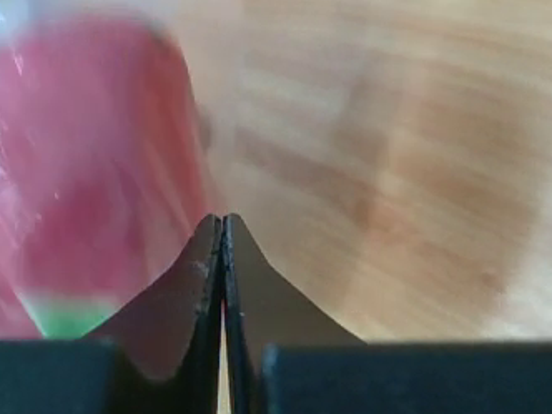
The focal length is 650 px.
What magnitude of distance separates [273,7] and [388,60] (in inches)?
2.66

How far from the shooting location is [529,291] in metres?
0.199

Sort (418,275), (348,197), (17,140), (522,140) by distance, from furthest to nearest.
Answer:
(348,197) → (418,275) → (522,140) → (17,140)

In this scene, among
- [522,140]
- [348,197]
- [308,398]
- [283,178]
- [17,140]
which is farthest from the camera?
[283,178]

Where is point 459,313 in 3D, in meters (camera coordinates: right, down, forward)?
(0.059, 0.034, 0.215)

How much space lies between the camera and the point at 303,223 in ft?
0.862

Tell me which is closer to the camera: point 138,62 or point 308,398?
point 308,398

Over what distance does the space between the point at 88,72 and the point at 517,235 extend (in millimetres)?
135

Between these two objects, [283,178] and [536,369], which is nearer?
[536,369]

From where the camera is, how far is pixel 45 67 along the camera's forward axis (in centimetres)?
16.1

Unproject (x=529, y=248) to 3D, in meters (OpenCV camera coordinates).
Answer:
(0.075, 0.012, 0.199)

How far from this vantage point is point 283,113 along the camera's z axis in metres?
0.271

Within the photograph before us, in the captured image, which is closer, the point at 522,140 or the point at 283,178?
the point at 522,140

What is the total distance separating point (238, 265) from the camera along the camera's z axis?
0.113 metres

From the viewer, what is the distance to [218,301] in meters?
0.102

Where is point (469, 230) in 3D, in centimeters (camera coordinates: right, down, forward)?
(6.2, 0.7, 21.2)

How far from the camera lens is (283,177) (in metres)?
0.271

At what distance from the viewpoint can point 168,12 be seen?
0.328m

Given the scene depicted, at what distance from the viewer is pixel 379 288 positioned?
0.778ft

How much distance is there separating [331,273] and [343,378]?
0.221 meters

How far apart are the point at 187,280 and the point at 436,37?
15.0 centimetres

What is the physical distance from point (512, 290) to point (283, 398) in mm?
184
